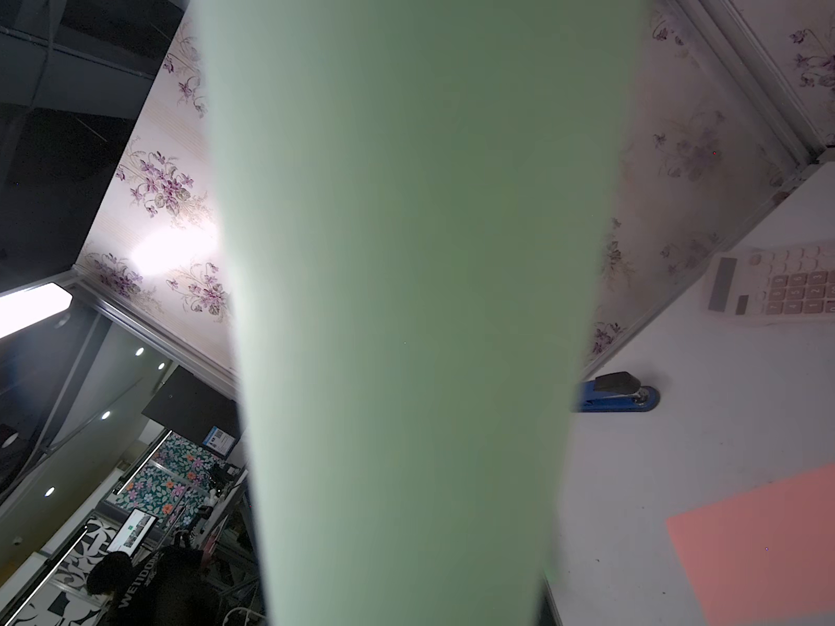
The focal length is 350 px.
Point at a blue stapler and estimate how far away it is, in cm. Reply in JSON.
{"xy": [616, 392], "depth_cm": 56.8}
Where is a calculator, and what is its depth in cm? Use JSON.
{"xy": [797, 283], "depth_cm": 46.5}
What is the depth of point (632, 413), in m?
0.57
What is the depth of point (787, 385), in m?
0.43
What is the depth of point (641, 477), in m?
0.50
